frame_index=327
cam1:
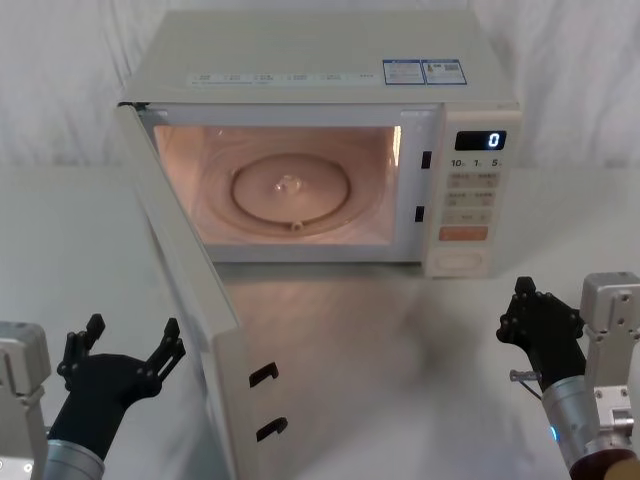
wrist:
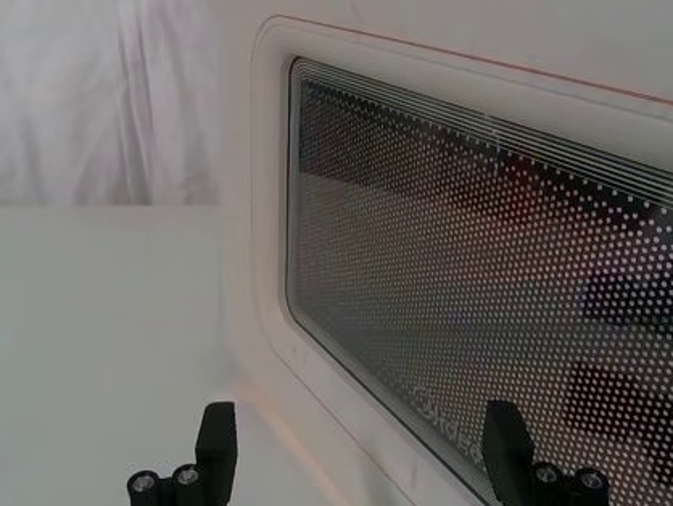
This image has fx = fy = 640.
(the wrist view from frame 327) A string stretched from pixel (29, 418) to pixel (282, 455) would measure 5.6 inches.
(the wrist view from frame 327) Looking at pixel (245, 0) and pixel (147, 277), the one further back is pixel (147, 277).
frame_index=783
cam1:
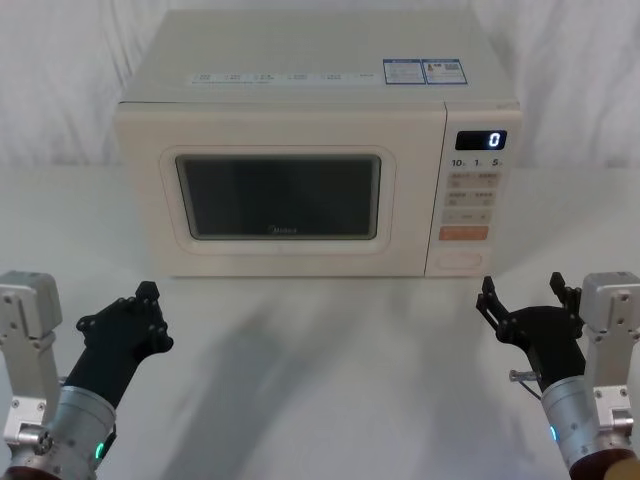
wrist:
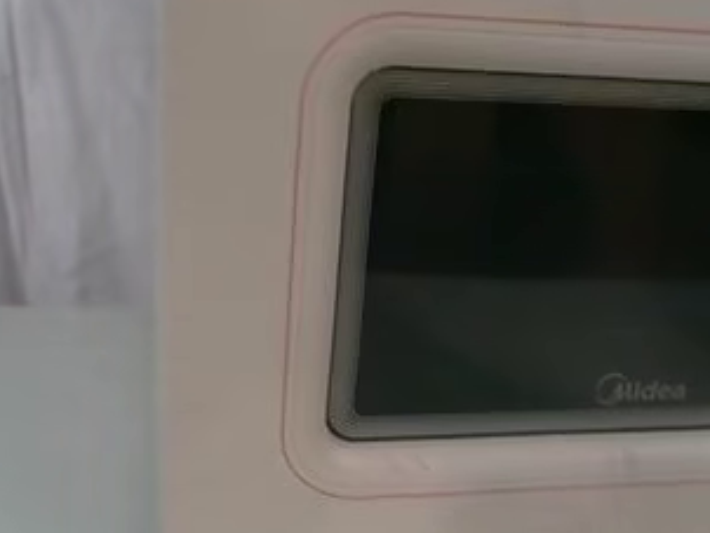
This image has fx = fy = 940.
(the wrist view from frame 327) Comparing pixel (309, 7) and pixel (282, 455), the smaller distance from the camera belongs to pixel (309, 7).
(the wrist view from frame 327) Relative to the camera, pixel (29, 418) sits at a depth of 14.0 inches.
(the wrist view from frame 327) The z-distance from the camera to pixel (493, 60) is 6.9 inches.
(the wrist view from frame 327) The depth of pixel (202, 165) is 26.9 inches.
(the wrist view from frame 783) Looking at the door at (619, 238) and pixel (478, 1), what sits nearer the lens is pixel (478, 1).
